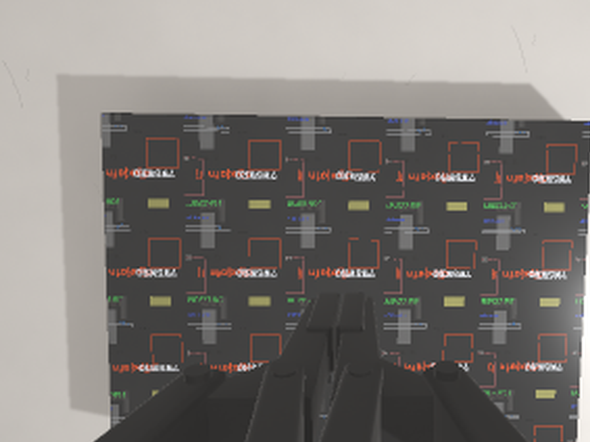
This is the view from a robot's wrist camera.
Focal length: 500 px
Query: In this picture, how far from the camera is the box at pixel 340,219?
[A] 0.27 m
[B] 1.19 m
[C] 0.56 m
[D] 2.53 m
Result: [A] 0.27 m
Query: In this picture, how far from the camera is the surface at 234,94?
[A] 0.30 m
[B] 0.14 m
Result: [A] 0.30 m
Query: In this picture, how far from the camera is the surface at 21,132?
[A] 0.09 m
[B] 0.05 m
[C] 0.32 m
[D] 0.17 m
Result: [C] 0.32 m
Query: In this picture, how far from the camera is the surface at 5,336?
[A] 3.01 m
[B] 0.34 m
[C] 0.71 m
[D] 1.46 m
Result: [B] 0.34 m
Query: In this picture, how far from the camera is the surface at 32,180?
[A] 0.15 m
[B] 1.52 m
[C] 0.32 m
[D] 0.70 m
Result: [C] 0.32 m
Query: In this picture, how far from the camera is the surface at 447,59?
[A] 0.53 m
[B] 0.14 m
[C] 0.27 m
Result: [C] 0.27 m
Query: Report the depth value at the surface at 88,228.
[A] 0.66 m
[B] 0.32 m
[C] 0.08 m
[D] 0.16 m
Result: [B] 0.32 m
